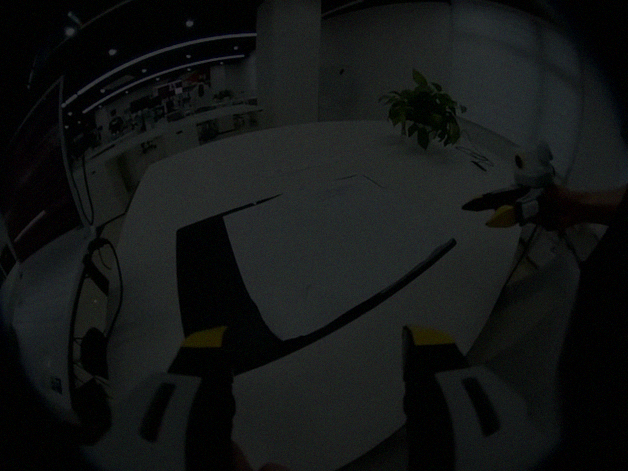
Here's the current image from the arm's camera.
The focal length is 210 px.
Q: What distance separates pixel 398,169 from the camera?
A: approx. 24.1 inches
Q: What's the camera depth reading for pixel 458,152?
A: approx. 36.4 inches
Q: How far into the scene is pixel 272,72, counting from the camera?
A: approx. 80.5 inches
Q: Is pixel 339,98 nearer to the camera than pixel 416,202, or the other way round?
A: pixel 416,202
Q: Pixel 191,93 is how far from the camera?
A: approx. 113.2 inches
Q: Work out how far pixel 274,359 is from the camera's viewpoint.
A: approx. 8.1 inches
